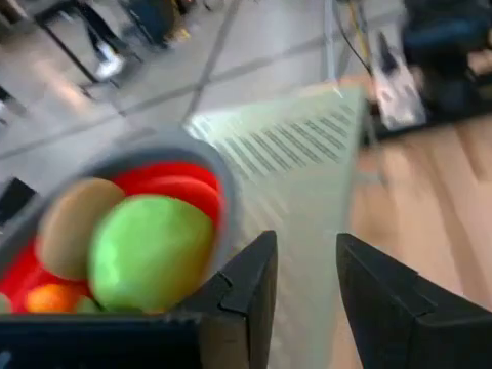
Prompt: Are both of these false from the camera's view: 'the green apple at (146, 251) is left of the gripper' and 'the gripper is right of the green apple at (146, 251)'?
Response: No.

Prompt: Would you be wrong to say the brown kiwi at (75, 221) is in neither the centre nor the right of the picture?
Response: No.

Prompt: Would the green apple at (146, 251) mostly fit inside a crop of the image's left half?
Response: Yes.

